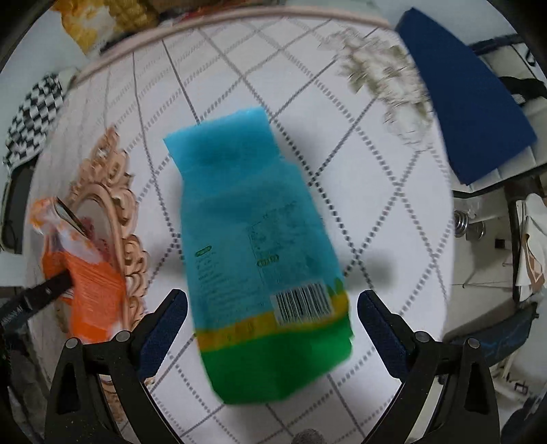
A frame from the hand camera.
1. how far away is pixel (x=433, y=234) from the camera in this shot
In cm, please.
I'd say 12.8 centimetres.
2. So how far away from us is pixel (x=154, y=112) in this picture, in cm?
It's 16.7 centimetres away.
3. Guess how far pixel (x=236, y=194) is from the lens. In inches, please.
That's 5.1 inches.
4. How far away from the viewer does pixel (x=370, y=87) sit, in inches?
About 5.7 inches from the camera.
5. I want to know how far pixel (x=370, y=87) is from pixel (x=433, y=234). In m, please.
Looks like 0.141 metres.
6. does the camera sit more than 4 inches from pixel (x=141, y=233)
yes
